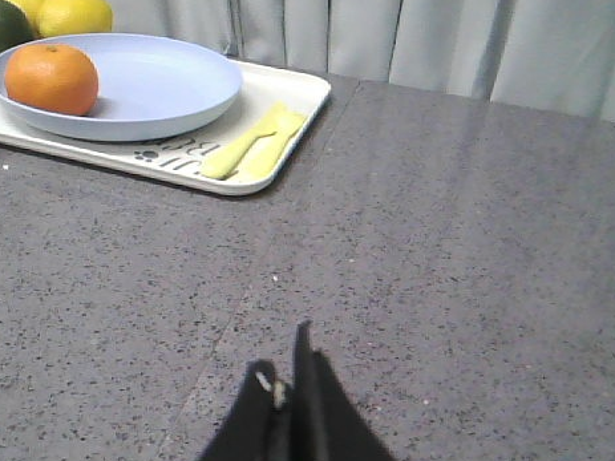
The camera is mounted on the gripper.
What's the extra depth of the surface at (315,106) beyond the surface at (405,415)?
~28.9 centimetres
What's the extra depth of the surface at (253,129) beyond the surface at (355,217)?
~9.6 centimetres
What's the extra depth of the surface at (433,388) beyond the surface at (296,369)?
~23.4 centimetres
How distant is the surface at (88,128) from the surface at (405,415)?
~32.3 centimetres
